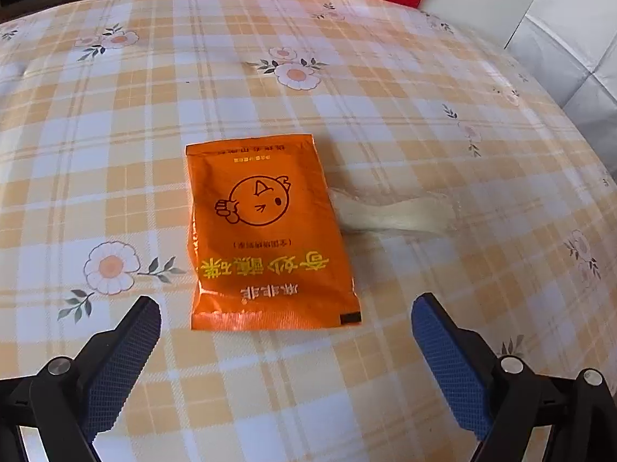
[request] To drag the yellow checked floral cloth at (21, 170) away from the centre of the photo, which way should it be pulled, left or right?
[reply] left
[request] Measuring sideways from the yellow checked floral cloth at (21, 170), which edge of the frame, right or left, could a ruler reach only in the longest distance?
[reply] right
